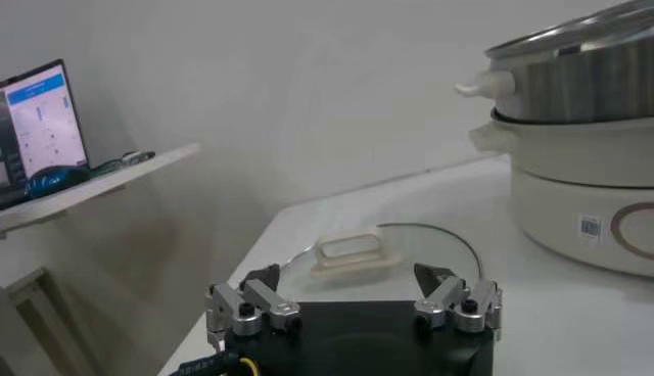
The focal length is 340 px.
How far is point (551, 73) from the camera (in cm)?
27.5
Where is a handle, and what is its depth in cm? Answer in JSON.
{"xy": [492, 85], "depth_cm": 32.7}
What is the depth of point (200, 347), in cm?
38.9
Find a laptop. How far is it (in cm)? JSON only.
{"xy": [42, 142], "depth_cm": 73.7}
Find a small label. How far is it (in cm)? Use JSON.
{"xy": [589, 229], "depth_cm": 29.8}
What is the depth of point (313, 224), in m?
0.650
